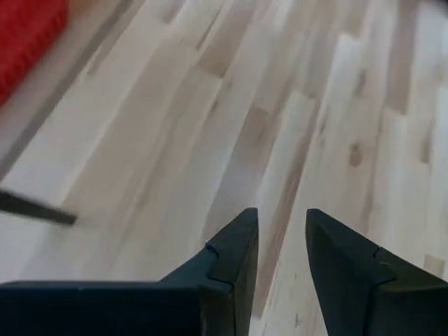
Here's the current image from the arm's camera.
**How far should I advance the hand so its fingertips are level with the red basket at (9, 28)? No need to be exact.**
58 mm.

**Which way is the red basket at (9, 28) from the fingertips, left or right, and how far? No need to be exact.**
128 mm to the left.

